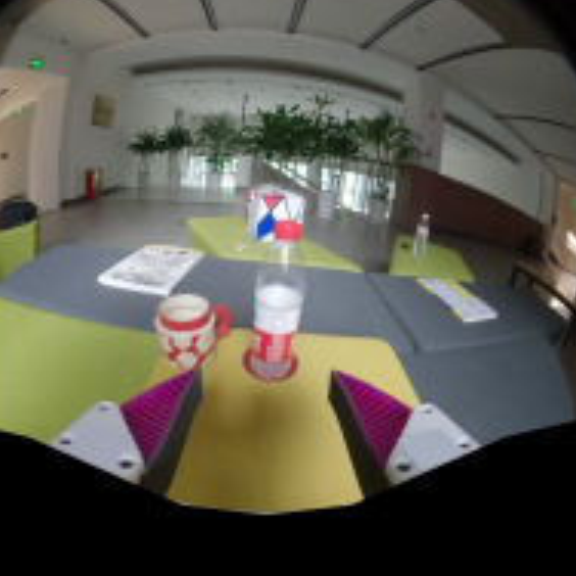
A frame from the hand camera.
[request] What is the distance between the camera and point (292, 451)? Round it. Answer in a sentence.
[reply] The depth is 0.3 m.
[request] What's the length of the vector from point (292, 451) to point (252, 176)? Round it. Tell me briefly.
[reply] 5.5 m
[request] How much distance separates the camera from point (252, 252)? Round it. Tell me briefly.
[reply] 1.0 m, roughly.
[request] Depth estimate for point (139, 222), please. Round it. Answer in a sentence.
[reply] That's 2.8 m.
